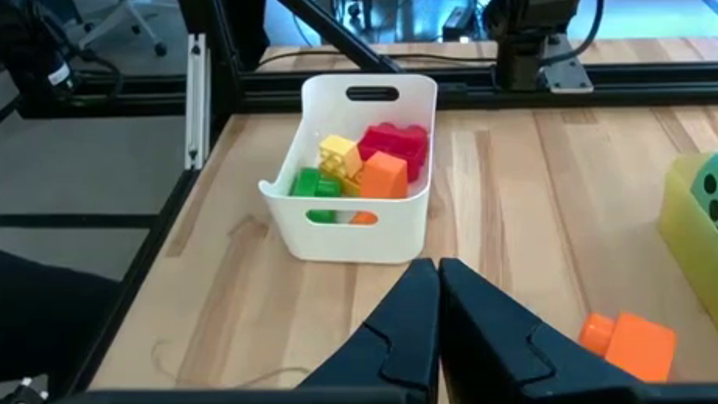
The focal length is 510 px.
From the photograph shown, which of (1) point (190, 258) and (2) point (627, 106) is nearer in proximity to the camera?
(1) point (190, 258)

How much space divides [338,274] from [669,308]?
0.266 m

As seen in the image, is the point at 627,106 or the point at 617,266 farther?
the point at 627,106

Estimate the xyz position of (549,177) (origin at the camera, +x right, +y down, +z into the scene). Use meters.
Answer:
(0.194, -0.025, 0.502)

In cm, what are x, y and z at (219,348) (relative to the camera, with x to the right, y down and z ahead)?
(-10.5, 11.2, 39.3)

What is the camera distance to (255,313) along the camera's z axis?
0.415 metres

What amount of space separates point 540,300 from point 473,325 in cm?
34.5

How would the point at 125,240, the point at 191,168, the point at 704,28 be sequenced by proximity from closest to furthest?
the point at 191,168, the point at 125,240, the point at 704,28

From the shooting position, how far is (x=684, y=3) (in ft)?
8.820

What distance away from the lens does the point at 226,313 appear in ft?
1.370

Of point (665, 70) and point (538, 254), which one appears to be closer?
point (538, 254)

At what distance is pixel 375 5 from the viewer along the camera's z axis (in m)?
2.772

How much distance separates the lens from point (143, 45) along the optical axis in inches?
110.96

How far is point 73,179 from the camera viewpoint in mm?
1985

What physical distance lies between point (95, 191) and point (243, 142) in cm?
155.0

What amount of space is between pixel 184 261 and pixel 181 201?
0.289 feet

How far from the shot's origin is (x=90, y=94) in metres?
0.690

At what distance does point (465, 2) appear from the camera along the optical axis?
256.9 cm

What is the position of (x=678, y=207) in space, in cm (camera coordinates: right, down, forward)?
(26.2, 0.5, 39.4)

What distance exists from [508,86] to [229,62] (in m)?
0.330

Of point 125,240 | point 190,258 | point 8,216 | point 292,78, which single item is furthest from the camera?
point 8,216

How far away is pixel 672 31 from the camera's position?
96.24 inches

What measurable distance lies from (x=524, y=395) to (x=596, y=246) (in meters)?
0.415
